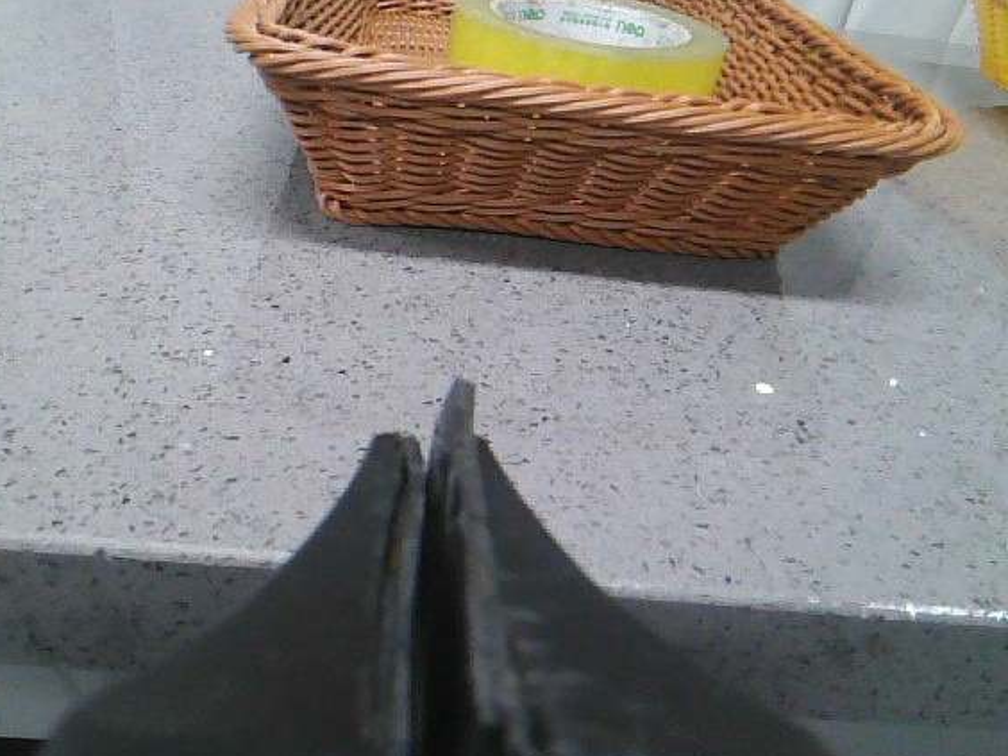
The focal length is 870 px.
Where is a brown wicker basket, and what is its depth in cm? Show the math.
Position in the image: (413, 140)
Edges: (248, 53), (953, 117)
Size in pixels = sqrt((953 - 248)^2 + (117 - 53)^2) = 708 px
Real size ≈ 22.6 cm
Depth = focal length * real size / size in pixels = 870 * 22.6 / 708 = 27.8 cm
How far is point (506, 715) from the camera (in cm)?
5.6
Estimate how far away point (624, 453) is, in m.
0.224
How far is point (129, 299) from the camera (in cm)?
25.8
